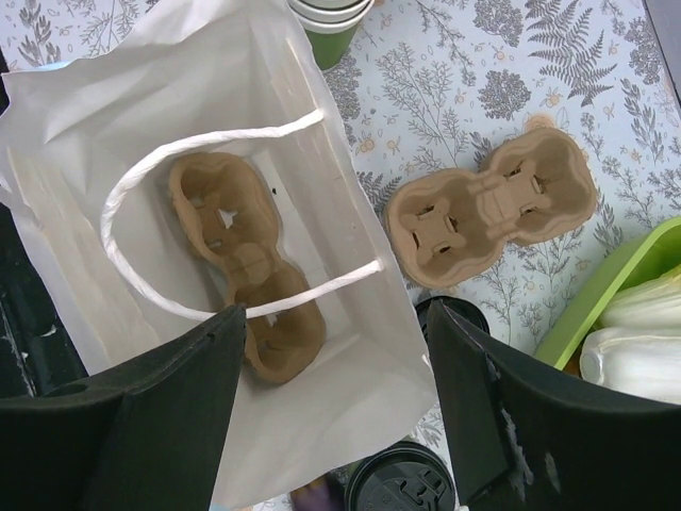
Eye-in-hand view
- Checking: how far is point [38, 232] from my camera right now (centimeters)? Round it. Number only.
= 17
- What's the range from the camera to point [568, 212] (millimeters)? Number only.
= 421
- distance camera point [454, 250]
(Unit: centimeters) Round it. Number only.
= 43
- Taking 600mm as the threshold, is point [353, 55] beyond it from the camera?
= No
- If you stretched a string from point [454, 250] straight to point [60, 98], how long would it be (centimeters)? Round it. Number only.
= 35
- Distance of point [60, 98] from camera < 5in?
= No
